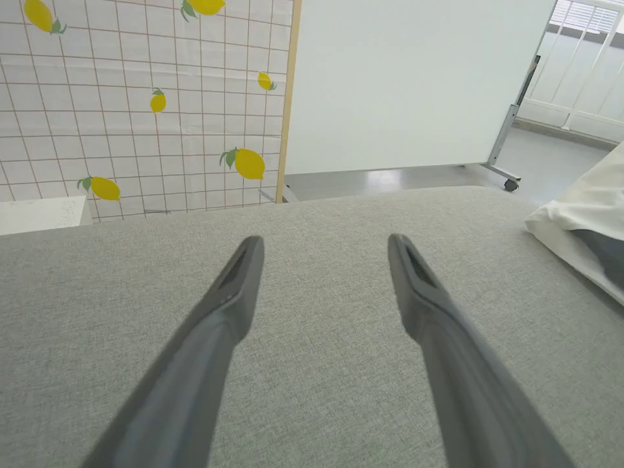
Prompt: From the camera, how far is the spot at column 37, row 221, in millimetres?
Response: About 629 millimetres.

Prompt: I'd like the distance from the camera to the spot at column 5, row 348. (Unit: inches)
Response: About 7 inches.

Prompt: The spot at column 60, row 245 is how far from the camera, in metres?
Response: About 0.27 metres.

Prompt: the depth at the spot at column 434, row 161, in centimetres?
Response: About 139 centimetres.

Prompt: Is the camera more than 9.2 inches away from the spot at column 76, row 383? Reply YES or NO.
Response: NO.

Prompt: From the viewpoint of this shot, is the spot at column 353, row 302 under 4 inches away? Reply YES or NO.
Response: NO.

